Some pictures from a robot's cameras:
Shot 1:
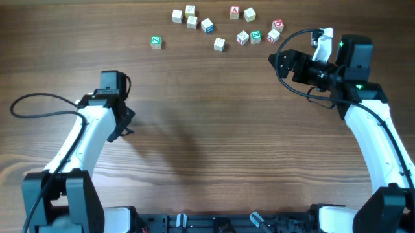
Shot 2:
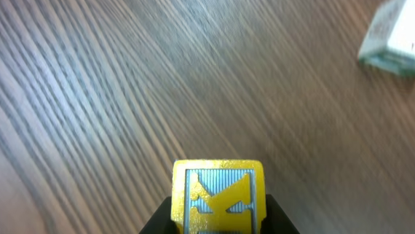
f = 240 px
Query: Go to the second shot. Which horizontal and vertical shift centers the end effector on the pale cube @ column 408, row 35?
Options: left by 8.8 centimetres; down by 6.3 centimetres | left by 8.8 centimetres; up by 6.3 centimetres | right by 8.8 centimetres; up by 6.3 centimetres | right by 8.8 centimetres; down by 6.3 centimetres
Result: right by 8.8 centimetres; up by 6.3 centimetres
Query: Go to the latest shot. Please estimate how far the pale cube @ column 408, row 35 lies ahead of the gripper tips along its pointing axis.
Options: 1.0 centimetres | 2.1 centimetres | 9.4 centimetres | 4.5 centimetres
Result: 4.5 centimetres
